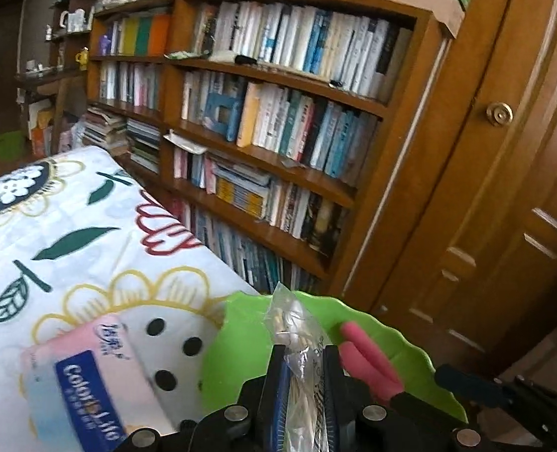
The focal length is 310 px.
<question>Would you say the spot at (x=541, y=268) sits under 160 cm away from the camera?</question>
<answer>yes</answer>
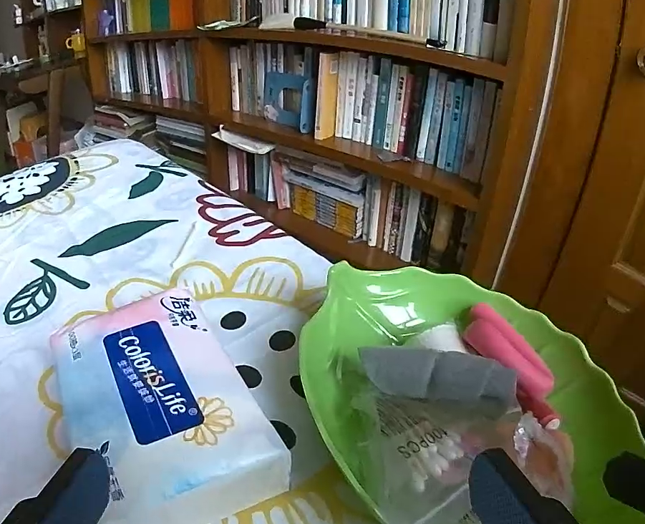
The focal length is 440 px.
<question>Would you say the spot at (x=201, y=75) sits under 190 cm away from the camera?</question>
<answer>yes</answer>
